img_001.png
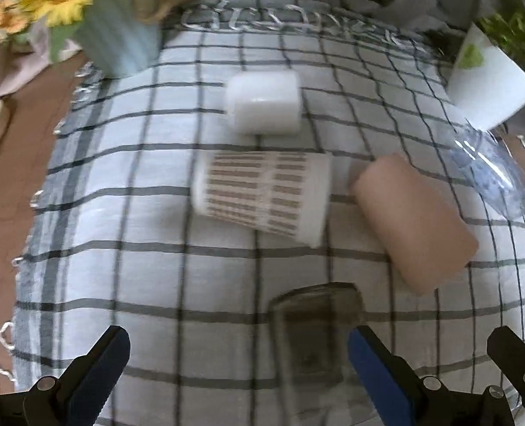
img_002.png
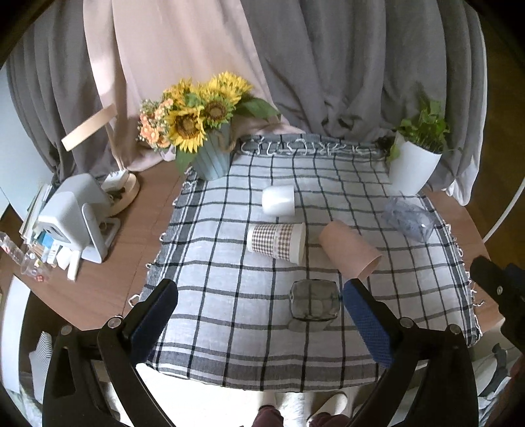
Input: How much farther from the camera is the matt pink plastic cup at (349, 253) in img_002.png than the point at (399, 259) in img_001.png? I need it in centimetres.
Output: 10.5 centimeters
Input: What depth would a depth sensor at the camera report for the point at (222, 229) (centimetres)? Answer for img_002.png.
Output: 42.0 centimeters
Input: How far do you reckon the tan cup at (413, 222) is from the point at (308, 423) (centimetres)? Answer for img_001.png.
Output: 17.5 centimeters
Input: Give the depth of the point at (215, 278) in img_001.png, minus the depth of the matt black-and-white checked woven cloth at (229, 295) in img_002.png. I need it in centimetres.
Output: -12.3 centimeters
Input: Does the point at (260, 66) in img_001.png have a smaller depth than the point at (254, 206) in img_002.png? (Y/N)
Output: Y
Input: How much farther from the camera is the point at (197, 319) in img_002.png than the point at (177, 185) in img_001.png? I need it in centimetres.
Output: 6.3 centimeters
